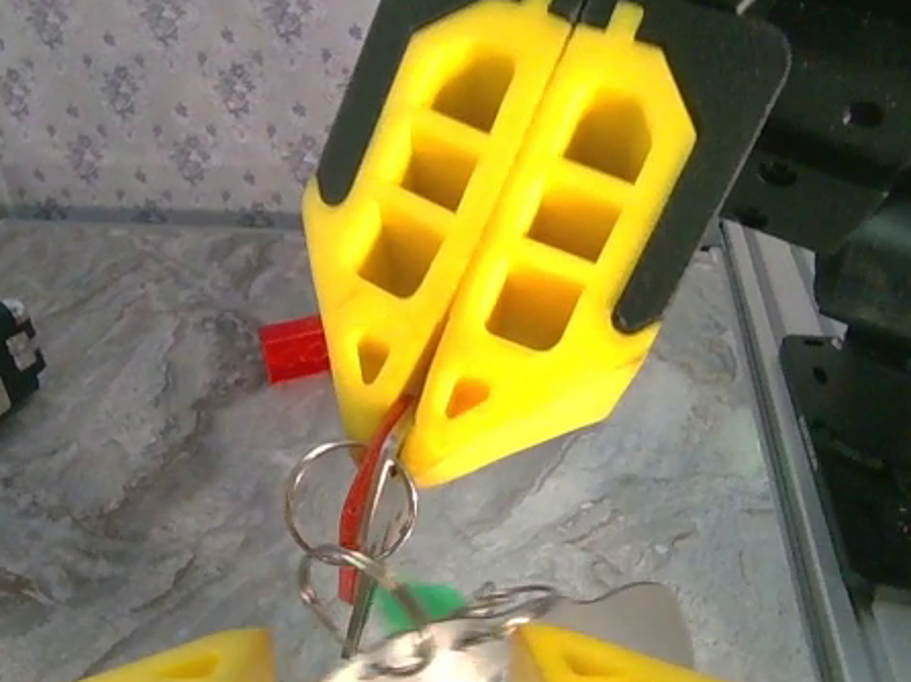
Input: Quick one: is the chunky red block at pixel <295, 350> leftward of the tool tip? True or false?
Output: true
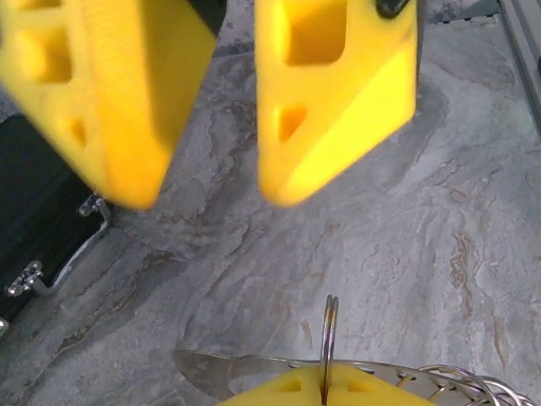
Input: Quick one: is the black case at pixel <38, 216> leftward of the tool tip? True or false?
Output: true
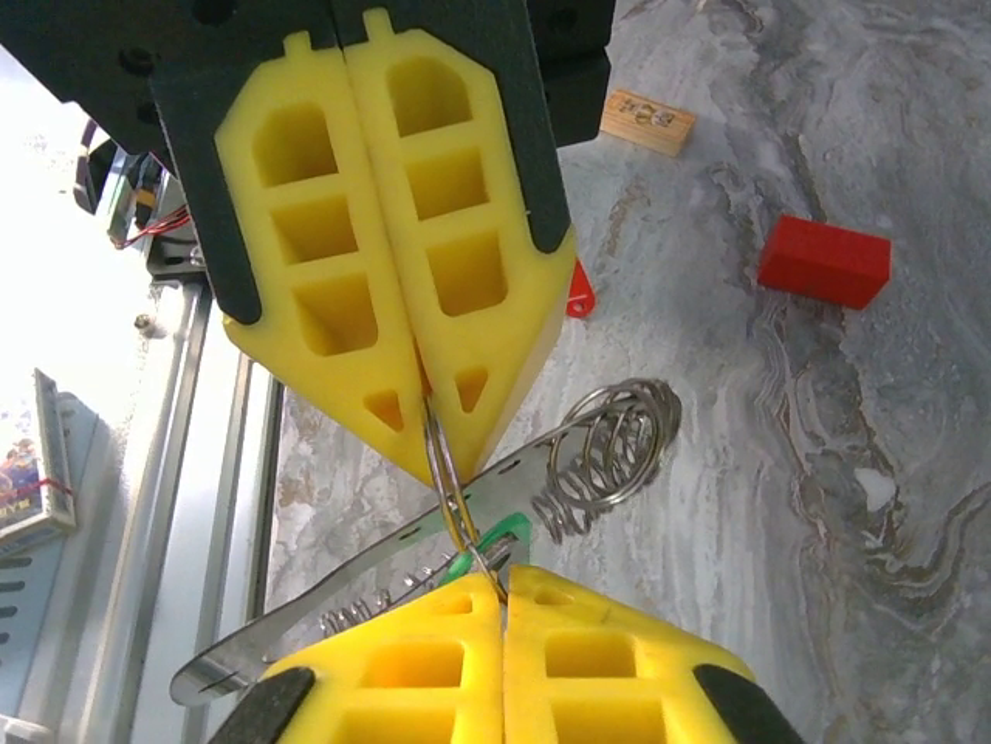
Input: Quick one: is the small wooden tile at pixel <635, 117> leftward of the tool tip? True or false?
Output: false
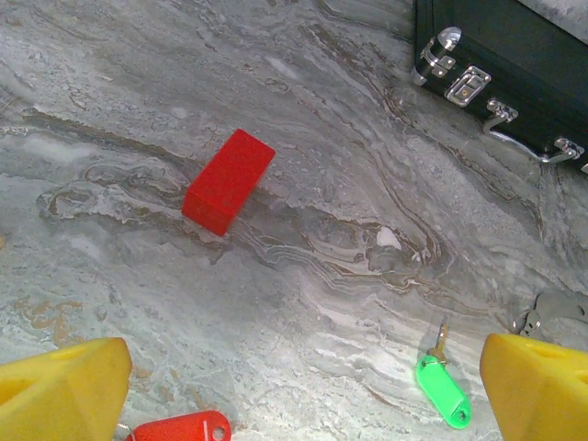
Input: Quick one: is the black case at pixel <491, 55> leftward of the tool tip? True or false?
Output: false
